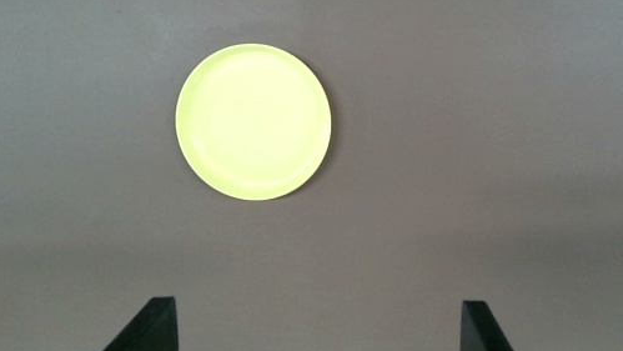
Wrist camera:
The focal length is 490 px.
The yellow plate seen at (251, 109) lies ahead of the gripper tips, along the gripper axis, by forty-two centimetres.
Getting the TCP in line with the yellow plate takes eleven centimetres to the left and four centimetres up.
